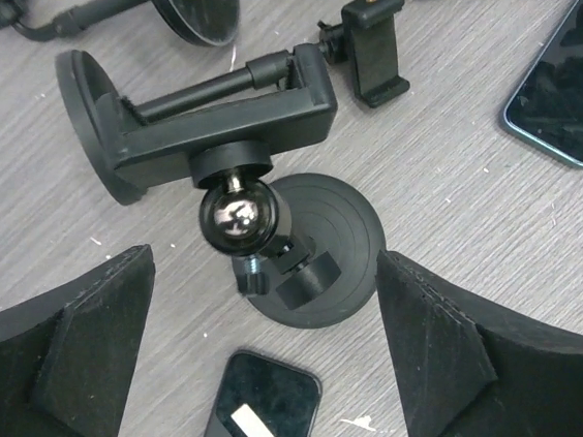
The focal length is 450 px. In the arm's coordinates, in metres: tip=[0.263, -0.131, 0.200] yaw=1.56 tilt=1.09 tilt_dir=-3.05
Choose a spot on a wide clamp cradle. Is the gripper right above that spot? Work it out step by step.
Wide clamp cradle: pixel (246, 122)
Spot straight below the gripper: (296, 270)
Gap right in the picture ≈ -0.008 m
Gap up in the picture ≈ 0.051 m
Picture right, in the arm's axes = (cos(yaw), sin(yaw)) = (cos(1.56), sin(1.56)) = (0.011, 1.000)
Picture up, in the arm's axes = (-sin(yaw), cos(yaw)) = (-1.000, 0.011)
Move = gap right · picture right + gap up · picture up = -0.008 · (0.011, 1.000) + 0.051 · (-1.000, 0.011) = (-0.051, -0.007) m
New position = tip + move = (0.263, -0.131) + (-0.051, -0.007) = (0.212, -0.138) m
Length of the move = √((-0.051)² + (-0.007)²) = 0.051 m
Lined up (within 0.02 m)? 0.051 ≥ 0.02, so no
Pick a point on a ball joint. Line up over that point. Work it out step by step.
Ball joint: pixel (239, 213)
Spot straight below the gripper: (296, 270)
Gap right in the picture ≈ -0.015 m
Gap up in the picture ≈ 0.020 m
Picture right, in the arm's axes = (cos(yaw), sin(yaw)) = (cos(1.56), sin(1.56)) = (0.011, 1.000)
Picture up, in the arm's axes = (-sin(yaw), cos(yaw)) = (-1.000, 0.011)
Move = gap right · picture right + gap up · picture up = -0.015 · (0.011, 1.000) + 0.020 · (-1.000, 0.011) = (-0.020, -0.015) m
New position = tip + move = (0.263, -0.131) + (-0.020, -0.015) = (0.243, -0.146) m
Length of the move = √((-0.020)² + (-0.015)²) = 0.025 m
Lined up before moving (within 0.02 m)? 0.025 ≥ 0.02, so no
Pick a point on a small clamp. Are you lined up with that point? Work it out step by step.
Small clamp: pixel (375, 44)
Spot straight below the gripper: (296, 270)
Gap right in the picture ≈ 0.050 m
Gap up in the picture ≈ 0.155 m
Picture right, in the arm's axes = (cos(yaw), sin(yaw)) = (cos(1.56), sin(1.56)) = (0.011, 1.000)
Picture up, in the arm's axes = (-sin(yaw), cos(yaw)) = (-1.000, 0.011)
Move = gap right · picture right + gap up · picture up = 0.050 · (0.011, 1.000) + 0.155 · (-1.000, 0.011) = (-0.154, 0.052) m
New position = tip + move = (0.263, -0.131) + (-0.154, 0.052) = (0.109, -0.079) m
Length of the move = √((-0.154)² + 0.052²) = 0.163 m
Lined up (within 0.02 m)? 0.163 ≥ 0.02, so no
